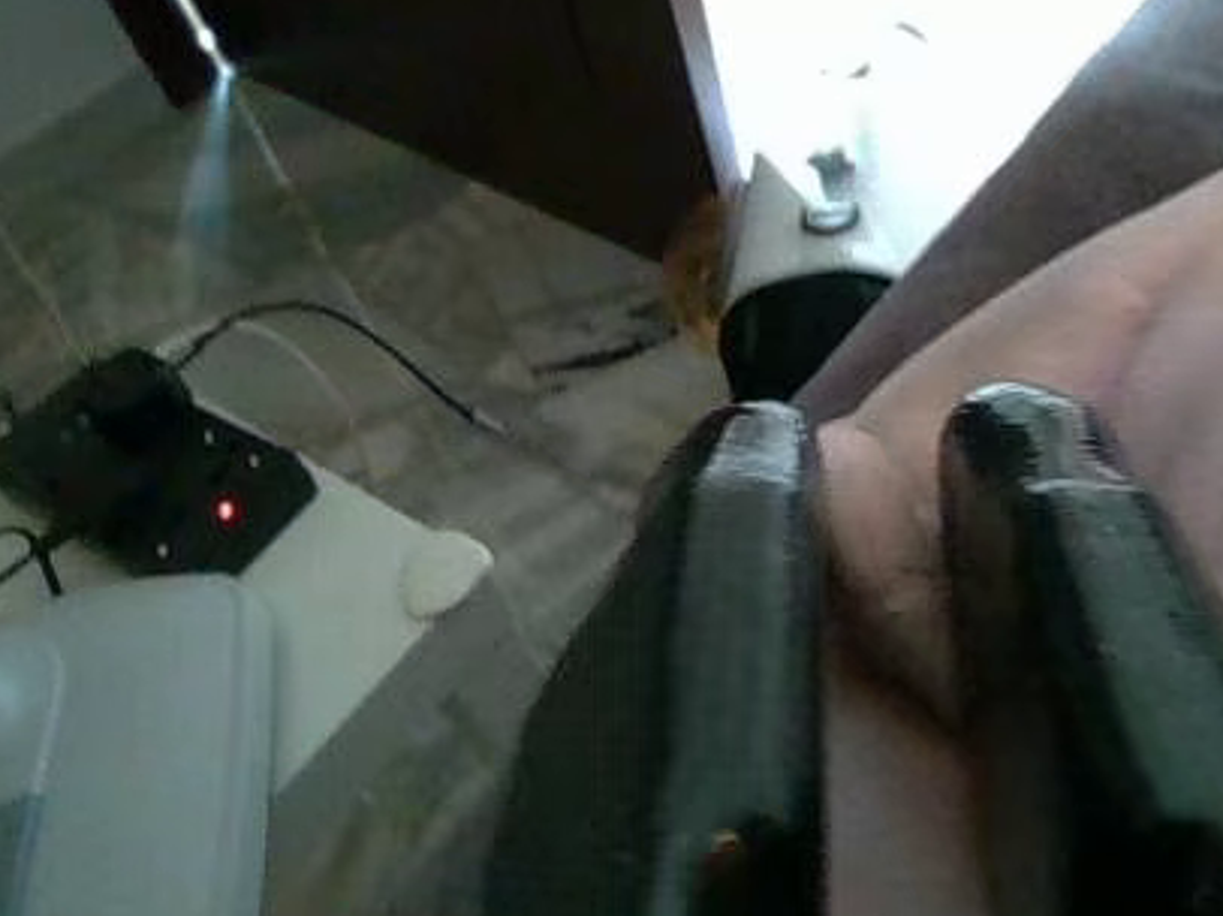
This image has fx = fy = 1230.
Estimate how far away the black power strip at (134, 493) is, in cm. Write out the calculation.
Actual span ≈ 9.4 cm
Opposite edges: (98, 546), (197, 406)
Apparent span = sqrt((197 - 98)^2 + (546 - 406)^2) = 171 px
Distance from the camera = focal length * actual span / apparent span = 1230 * 9.4 / 171 = 67.6 cm
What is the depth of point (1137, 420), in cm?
10.3
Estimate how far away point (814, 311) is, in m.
0.914
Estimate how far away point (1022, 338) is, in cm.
11.5
